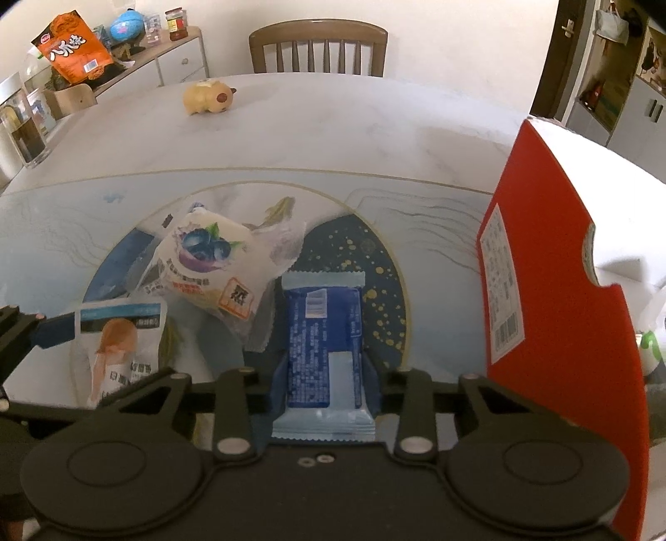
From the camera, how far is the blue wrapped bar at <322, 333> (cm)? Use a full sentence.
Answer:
The distance from the camera to the blue wrapped bar at <322, 333> is 15 cm.
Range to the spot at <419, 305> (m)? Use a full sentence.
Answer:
Measured from the camera, the spot at <419, 305> is 0.19 m away.
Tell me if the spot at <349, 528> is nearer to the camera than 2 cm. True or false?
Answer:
false
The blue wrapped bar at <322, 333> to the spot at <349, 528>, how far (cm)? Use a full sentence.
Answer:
The blue wrapped bar at <322, 333> and the spot at <349, 528> are 11 cm apart.
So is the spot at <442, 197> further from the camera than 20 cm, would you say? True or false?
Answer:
true
